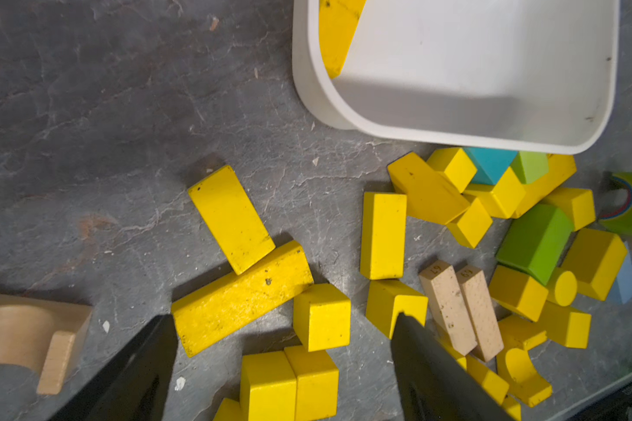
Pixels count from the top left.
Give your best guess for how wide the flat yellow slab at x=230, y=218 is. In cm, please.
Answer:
Just about 3.1cm.
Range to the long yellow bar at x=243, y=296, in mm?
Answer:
I'd estimate 189mm.
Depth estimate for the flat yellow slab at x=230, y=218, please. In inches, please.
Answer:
7.3in.
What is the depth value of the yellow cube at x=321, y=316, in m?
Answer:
That's 0.190m.
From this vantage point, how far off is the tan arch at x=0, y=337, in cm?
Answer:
It's 14.9cm away.
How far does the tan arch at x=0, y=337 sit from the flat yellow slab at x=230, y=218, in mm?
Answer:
Approximately 129mm.
